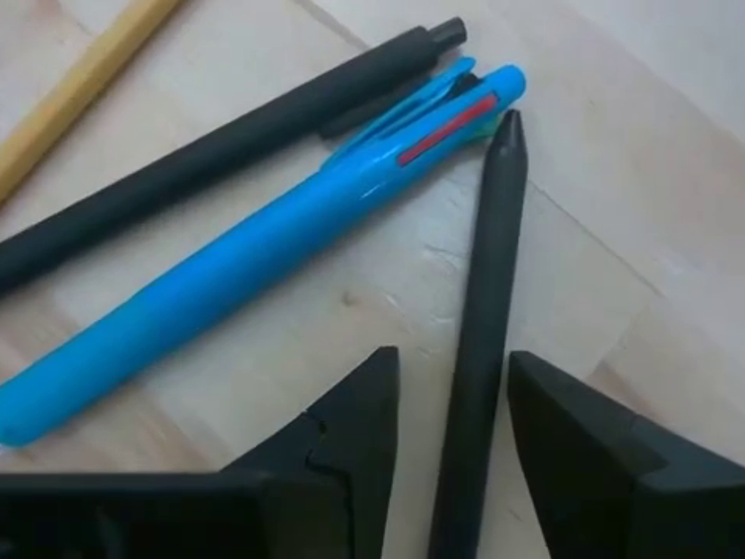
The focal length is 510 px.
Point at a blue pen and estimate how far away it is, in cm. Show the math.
Location: (252, 266)
Opposite edges: (225, 233), (263, 288)
Apparent size = √((263 − 225)² + (288 − 233)²) = 67 px
Actual size ≈ 1.4 cm
Distance = focal length × actual size ÷ apparent size = 510 × 1.4 ÷ 67 = 10.7 cm
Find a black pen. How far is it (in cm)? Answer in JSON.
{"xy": [491, 233], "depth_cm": 11.0}
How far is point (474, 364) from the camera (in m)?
0.106
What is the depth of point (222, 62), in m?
0.122
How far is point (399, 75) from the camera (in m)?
0.118
